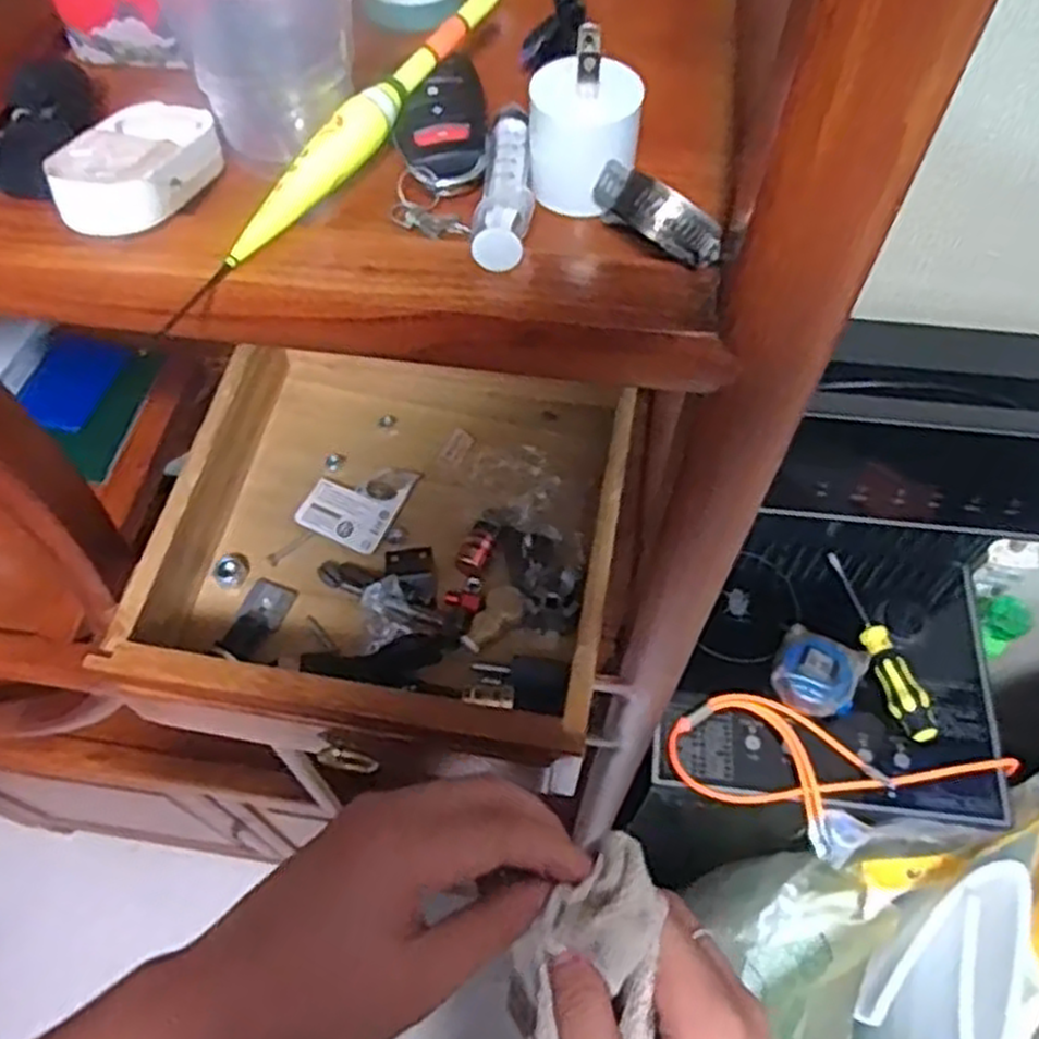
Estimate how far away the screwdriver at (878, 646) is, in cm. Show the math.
Opposite edges: (832, 552), (928, 742)
True span across the line of sight: about 21.1 cm
Apparent span = sqrt((928 - 832)^2 + (742 - 552)^2) = 213 px
Focal length: about 850 px
Distance = focal length * true span / apparent span = 850 * 21.1 / 213 = 84.2 cm
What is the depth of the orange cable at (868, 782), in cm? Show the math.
Opposite edges: (705, 702), (1011, 775)
True span across the line of sight: about 29.1 cm
Apparent span = sqrt((1011 - 705)^2 + (775 - 702)^2) = 315 px
Distance = focal length * true span / apparent span = 850 * 29.1 / 315 = 78.5 cm
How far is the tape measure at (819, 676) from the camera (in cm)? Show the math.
Opposite edges: (775, 657), (855, 693)
True span across the line of sight: about 8.5 cm
Apparent span = sqrt((855 - 775)^2 + (693 - 657)^2) = 88 px
Distance = focal length * true span / apparent span = 850 * 8.5 / 88 = 82.1 cm
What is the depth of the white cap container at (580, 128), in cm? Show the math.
Opposite edges: (574, 56), (574, 217)
True span across the line of sight: about 5.0 cm
Apparent span = 217 - 56 = 161 px
Distance = focal length * true span / apparent span = 850 * 5.0 / 161 = 26.4 cm
